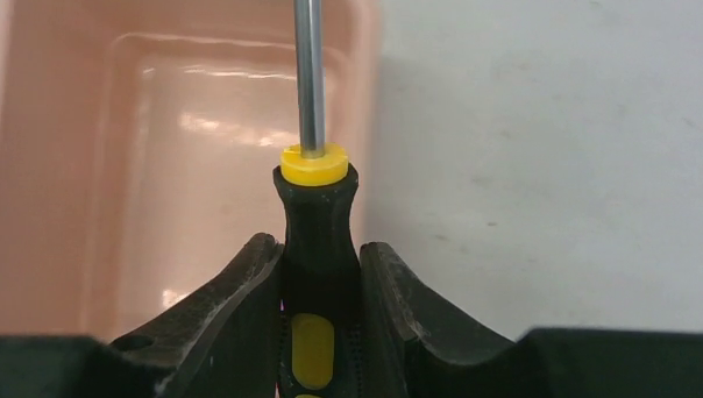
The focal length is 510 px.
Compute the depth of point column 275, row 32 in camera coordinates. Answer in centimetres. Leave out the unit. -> 34.7
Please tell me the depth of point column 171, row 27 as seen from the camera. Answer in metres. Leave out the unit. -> 0.350
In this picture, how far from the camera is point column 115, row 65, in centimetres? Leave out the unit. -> 37.0
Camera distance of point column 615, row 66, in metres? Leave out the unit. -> 0.407
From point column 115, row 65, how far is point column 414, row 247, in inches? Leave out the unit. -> 10.7
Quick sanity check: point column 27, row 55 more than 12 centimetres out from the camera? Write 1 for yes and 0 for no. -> 1
